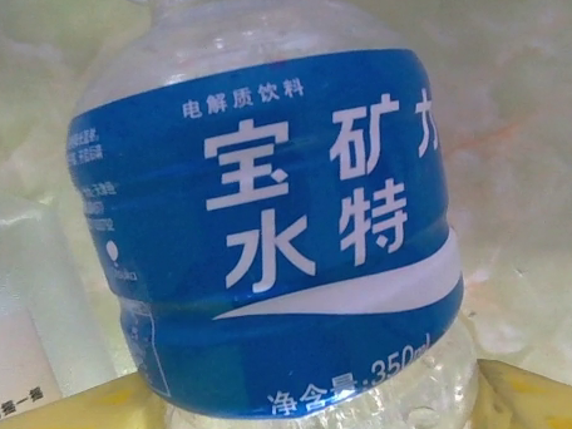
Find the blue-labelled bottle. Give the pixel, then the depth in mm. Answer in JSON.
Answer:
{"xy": [271, 238], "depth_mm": 62}

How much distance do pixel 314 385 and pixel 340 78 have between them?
0.131 ft

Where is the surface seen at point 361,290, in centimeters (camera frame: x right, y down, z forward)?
(1.0, 1.0, 6.5)

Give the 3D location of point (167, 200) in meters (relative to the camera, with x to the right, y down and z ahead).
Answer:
(-0.015, -0.002, 0.063)

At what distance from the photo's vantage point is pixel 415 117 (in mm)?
71

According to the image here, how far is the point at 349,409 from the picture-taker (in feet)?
0.23

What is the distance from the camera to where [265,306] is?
0.208 ft

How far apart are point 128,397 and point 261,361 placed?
0.03 m

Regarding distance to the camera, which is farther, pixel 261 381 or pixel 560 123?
pixel 560 123

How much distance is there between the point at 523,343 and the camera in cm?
12.7

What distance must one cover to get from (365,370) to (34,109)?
0.11 meters

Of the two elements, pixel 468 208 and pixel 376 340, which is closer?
pixel 376 340

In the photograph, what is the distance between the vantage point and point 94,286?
138 mm

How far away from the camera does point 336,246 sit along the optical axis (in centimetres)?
6.4

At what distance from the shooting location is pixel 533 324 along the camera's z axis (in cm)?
12.6

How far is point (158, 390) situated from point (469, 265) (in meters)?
0.09

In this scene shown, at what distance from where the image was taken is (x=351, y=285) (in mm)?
65
